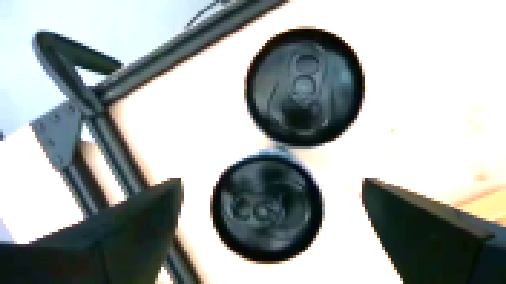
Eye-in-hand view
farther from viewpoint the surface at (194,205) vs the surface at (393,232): the surface at (194,205)
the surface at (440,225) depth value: 3 inches
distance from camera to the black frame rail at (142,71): 10 inches
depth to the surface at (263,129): 5 inches
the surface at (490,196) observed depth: 10 inches
